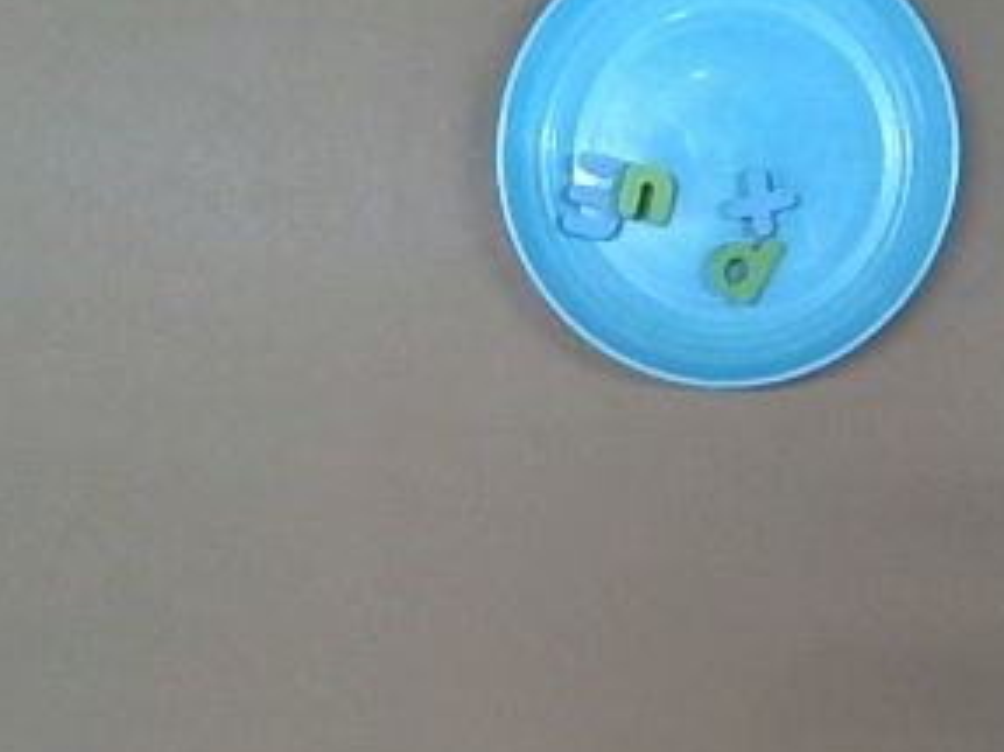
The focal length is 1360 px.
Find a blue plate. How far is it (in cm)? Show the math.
Pixel: (732, 124)
Opposite edges: (498, 153), (956, 153)
Apparent size = 956 - 498 = 458 px
Physical size ≈ 19.8 cm
Depth = focal length × physical size / apparent size = 1360 × 19.8 / 458 = 58.8 cm
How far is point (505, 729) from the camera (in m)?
0.641
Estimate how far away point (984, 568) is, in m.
0.627
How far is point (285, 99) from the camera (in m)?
0.607
